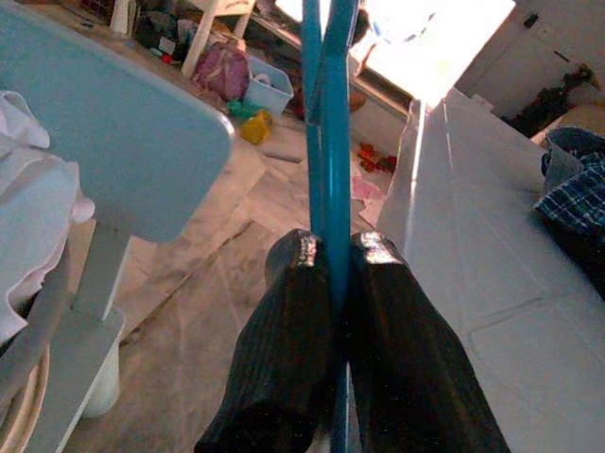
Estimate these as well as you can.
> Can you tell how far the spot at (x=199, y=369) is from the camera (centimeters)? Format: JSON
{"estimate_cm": 89.9}
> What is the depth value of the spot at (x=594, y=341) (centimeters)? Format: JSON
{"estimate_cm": 23.7}
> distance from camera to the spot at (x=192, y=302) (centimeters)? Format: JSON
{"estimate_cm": 100.5}
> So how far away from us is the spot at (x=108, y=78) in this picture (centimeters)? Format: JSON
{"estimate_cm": 38.6}
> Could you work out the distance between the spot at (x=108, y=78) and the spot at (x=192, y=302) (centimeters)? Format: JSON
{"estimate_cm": 72.1}
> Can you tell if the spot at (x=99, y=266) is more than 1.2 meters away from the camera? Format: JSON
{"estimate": false}
